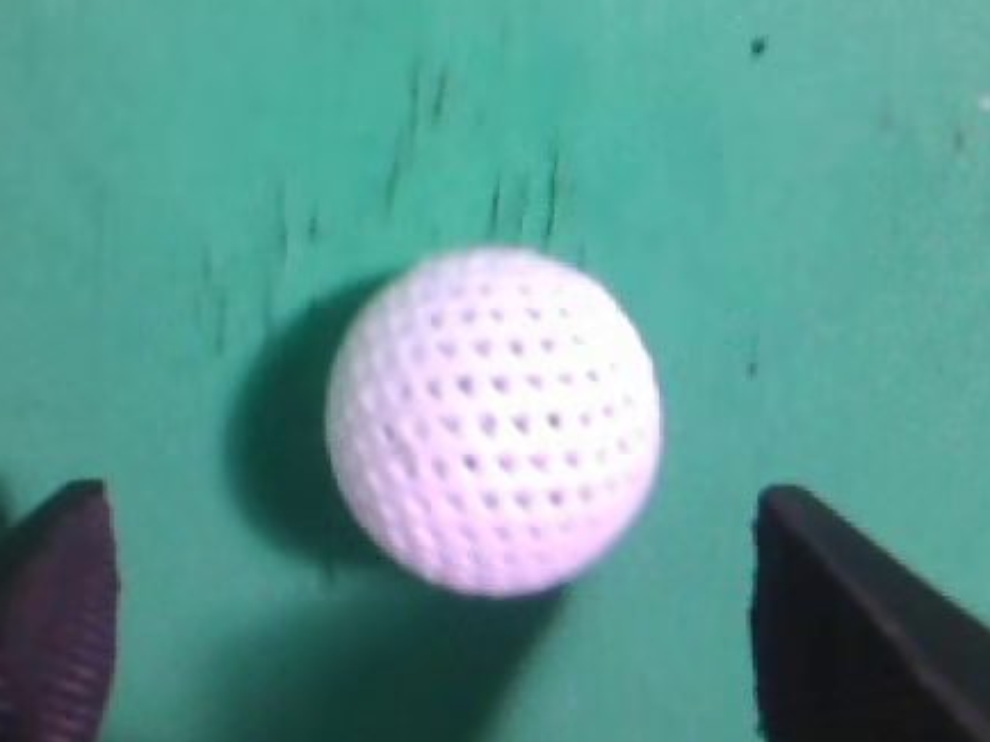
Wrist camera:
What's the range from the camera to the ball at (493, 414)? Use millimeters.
129 mm
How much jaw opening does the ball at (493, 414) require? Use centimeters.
4.2 cm
